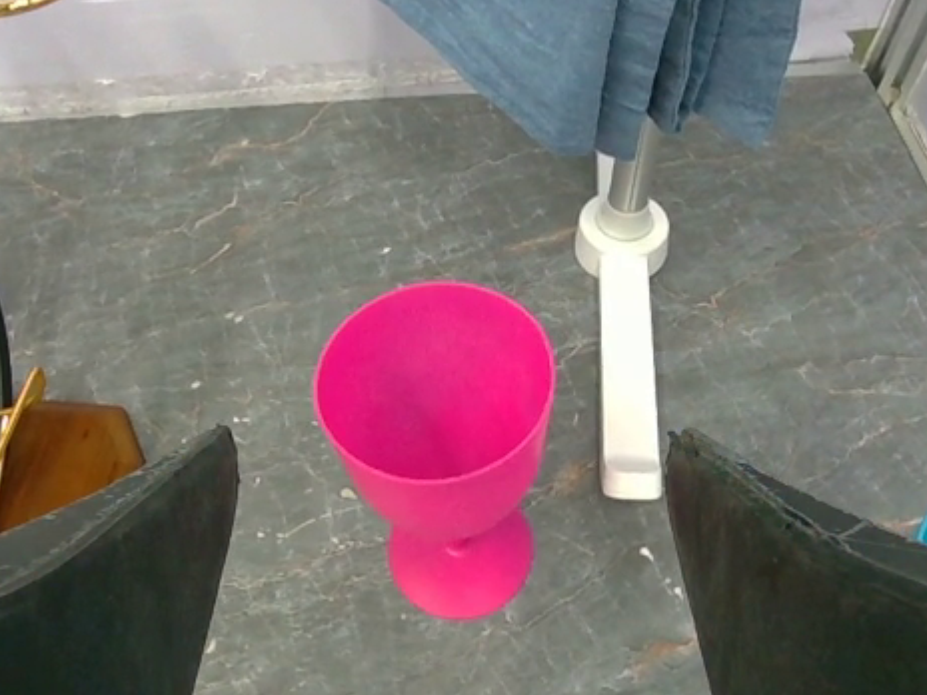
<question>Does the towel at pixel (602,8) lie on the left-hand or right-hand side of the gripper?</question>
<answer>right</answer>
<question>Report the depth value at the towel at pixel (602,8). Measure in inches.</question>
<answer>10.8</answer>
<question>Can you tell how far the pink cup at pixel (438,374) is from the camera (inches)?</question>
<answer>12.6</answer>
<question>How far should you strafe to line up with the pink cup at pixel (438,374) (inches)? Use signs: + is right.</question>
<answer>-0.2</answer>
